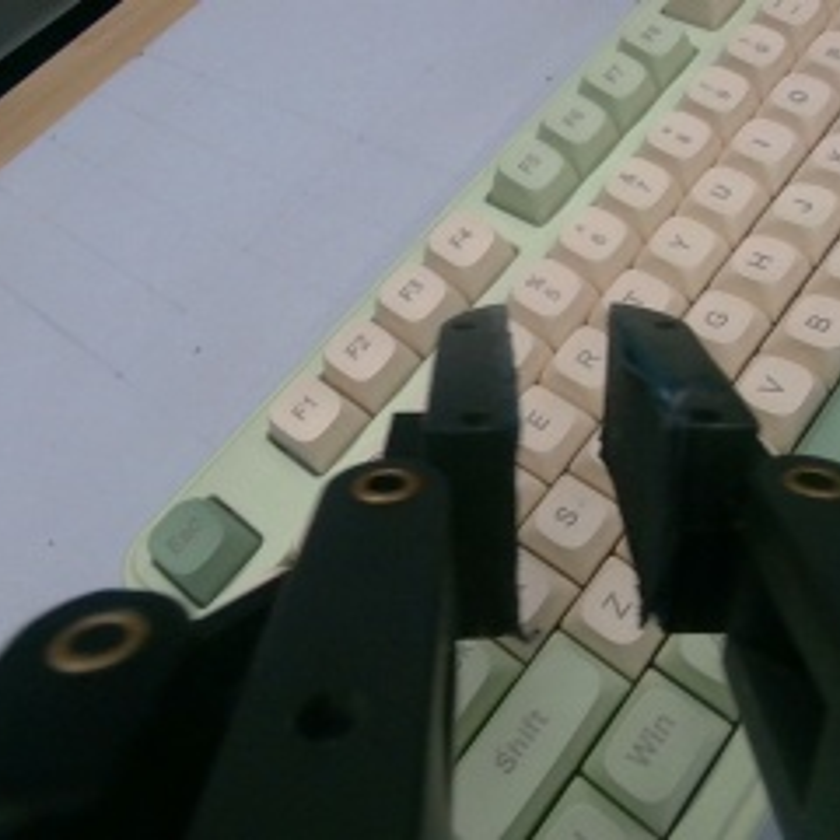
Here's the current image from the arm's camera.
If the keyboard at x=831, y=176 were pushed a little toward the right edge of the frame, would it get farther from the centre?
yes
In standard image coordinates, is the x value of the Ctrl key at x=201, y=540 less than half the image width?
yes
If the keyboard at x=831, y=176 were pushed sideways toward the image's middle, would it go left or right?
left
